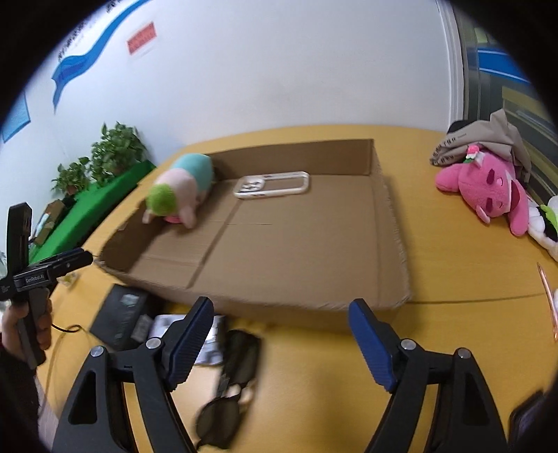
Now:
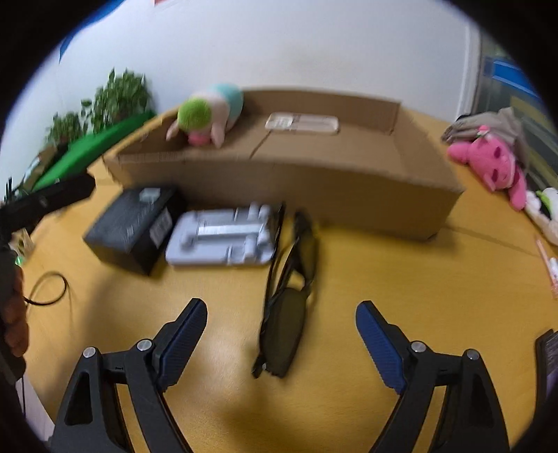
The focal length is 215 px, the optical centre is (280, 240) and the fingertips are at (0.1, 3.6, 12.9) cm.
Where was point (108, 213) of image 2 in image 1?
[104, 310]
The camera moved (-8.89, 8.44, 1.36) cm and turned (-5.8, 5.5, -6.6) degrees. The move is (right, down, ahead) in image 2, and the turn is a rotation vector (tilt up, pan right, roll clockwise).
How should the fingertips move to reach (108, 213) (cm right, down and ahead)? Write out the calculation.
Match in image 1: (104, 310)
Lens distortion: too large to triangulate
Depth by eye ≈ 19.7 cm
Right of the camera ≈ -20.8 cm
Down from the camera ≈ -3.3 cm
From the fingertips = (right, down, depth) - fingertips = (-20.8, -3.3, 19.7) - (0.1, 3.6, 12.9) = (-20.9, -6.9, 6.8) cm
Between the fingers? no
